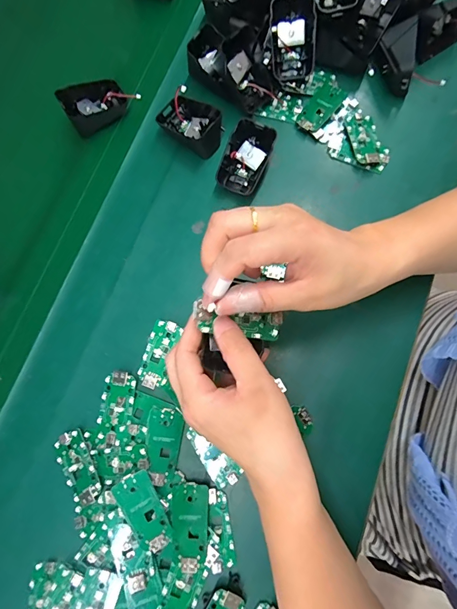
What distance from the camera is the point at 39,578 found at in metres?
0.303

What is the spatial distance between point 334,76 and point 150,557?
1.692ft

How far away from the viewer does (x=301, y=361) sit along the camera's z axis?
334 mm

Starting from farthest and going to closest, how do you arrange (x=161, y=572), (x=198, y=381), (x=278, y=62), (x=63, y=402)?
1. (x=278, y=62)
2. (x=63, y=402)
3. (x=161, y=572)
4. (x=198, y=381)

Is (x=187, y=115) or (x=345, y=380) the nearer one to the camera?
(x=345, y=380)

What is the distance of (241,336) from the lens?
0.233 metres

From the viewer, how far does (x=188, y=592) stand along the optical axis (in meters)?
0.293

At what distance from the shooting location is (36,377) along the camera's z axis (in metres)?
0.347

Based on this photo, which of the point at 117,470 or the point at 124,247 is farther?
the point at 124,247

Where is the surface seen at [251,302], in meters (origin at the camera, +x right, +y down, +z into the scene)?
(0.015, -0.001, 0.225)

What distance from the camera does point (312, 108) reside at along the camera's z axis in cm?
39.0

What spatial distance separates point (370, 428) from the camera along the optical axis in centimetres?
31.9

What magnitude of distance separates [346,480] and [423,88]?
1.352 ft

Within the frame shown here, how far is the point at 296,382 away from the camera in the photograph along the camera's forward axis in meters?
0.330

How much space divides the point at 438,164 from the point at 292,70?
7.32 inches

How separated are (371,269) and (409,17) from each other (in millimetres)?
324

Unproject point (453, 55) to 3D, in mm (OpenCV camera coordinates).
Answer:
(259, -286, 406)

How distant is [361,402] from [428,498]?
0.094 m

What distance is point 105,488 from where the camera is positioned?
308mm

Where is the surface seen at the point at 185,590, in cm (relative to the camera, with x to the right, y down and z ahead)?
(-3.6, 23.6, 29.1)

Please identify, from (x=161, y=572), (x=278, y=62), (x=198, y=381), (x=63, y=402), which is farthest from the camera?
(x=278, y=62)

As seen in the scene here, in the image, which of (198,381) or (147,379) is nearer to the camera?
(198,381)

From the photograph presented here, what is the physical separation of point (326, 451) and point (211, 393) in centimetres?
15.1
